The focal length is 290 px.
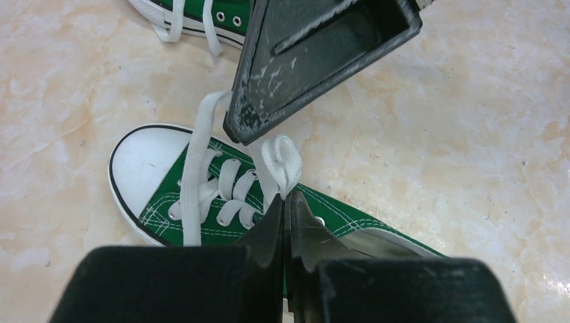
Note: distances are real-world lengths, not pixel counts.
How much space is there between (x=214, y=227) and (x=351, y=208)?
89mm

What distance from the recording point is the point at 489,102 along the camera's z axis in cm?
28.5

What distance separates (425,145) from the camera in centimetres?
26.3

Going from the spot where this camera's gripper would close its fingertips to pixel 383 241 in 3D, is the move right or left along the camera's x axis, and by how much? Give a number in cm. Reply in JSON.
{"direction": "right", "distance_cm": 6.6}

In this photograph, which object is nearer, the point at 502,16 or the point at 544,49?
the point at 544,49

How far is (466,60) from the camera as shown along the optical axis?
308 millimetres

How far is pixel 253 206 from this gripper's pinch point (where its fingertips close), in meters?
0.03

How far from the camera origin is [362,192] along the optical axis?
24.3 centimetres

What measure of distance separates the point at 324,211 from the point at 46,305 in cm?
20.6

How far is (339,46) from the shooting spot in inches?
4.82

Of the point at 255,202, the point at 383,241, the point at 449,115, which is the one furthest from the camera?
the point at 449,115

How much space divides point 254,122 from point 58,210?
20.7 cm

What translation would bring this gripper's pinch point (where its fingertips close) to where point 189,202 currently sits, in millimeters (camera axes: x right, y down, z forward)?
(-61, 6, 28)

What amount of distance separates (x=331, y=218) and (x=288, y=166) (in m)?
0.04

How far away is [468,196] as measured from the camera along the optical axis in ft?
0.80

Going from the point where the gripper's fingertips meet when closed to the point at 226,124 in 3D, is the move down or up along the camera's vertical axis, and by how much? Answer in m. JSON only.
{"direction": "up", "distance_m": 0.036}

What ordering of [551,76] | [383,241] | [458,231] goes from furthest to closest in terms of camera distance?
[551,76], [458,231], [383,241]

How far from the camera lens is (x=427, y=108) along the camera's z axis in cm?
28.1

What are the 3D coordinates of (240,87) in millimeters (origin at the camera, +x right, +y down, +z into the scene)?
(-20, -30, 119)

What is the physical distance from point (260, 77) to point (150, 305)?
0.336 feet

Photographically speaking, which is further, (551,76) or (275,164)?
(551,76)

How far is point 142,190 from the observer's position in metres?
0.20

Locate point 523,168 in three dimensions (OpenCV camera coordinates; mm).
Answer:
(209, 6, 256)

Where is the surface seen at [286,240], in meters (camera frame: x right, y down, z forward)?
(-0.001, 0.025, 0.091)

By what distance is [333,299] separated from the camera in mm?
32

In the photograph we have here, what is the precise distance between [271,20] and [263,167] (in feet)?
0.24

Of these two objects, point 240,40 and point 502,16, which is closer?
point 240,40
